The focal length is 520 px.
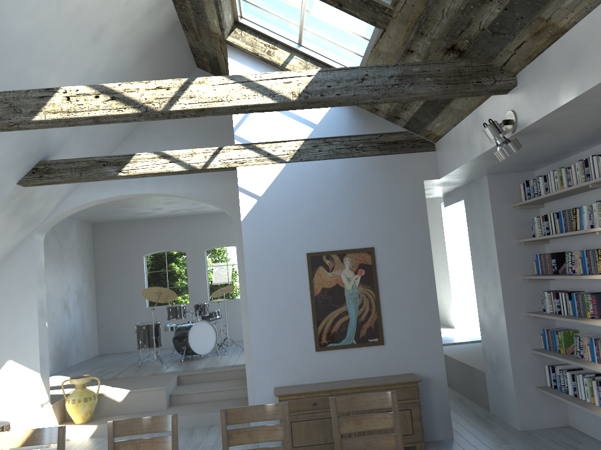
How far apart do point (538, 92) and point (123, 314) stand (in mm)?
10324

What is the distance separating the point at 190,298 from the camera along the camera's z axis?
1182 centimetres

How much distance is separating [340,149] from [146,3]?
244 centimetres

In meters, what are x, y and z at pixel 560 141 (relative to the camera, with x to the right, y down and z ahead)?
(2.18, -0.70, 4.37)

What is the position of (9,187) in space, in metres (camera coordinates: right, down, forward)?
(-3.07, -0.40, 5.48)

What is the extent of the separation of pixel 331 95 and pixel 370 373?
3.10 meters

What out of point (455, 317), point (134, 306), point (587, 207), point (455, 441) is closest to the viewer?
point (587, 207)

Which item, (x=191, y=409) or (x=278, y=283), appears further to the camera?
(x=191, y=409)

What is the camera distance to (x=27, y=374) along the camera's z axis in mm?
6559

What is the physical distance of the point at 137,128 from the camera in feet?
22.8

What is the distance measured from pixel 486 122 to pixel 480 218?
6.25 feet

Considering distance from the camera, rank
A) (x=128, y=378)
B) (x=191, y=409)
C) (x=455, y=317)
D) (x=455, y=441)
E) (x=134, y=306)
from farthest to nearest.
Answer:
(x=134, y=306) > (x=455, y=317) > (x=128, y=378) > (x=191, y=409) > (x=455, y=441)

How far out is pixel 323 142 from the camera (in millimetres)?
5754

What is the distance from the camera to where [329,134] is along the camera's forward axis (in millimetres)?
5749

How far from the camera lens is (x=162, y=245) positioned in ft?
39.1

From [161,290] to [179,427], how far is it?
118 inches

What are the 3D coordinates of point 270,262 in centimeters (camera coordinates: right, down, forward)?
(-32, 41, 558)

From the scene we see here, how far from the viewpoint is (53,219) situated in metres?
6.82

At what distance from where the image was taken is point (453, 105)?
4.74 meters

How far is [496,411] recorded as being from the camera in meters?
6.10

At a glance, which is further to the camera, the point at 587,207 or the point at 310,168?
the point at 310,168

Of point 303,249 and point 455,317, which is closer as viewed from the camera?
point 303,249

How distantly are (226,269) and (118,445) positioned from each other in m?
8.61
